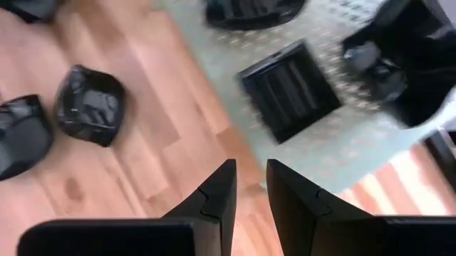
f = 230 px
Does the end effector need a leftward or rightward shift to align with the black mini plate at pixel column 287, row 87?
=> Right.
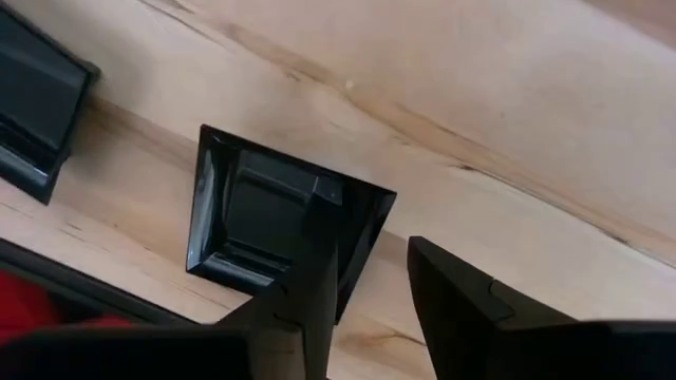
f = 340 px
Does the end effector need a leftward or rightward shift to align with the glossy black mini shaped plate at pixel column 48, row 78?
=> Left.
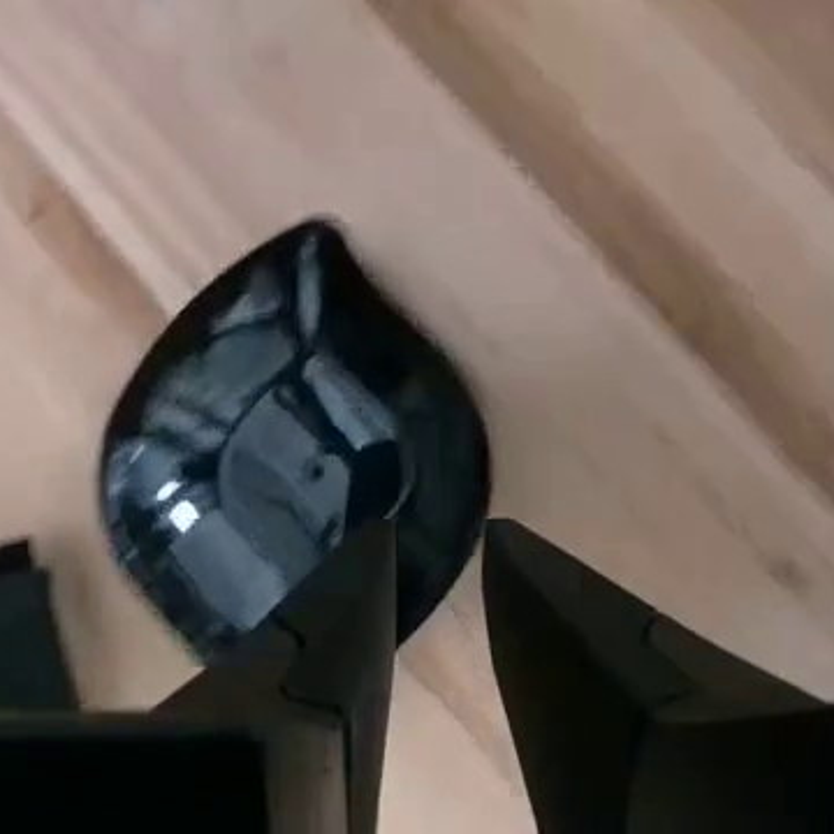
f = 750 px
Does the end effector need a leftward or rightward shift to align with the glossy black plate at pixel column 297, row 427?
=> Left.
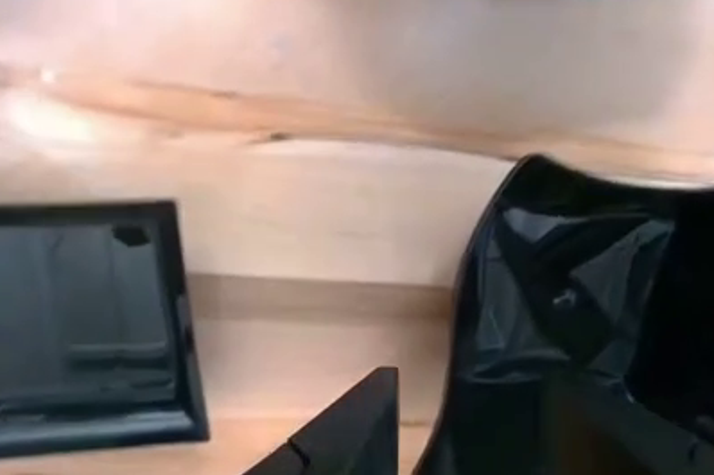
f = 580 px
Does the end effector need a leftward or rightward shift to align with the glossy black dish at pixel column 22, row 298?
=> Left.
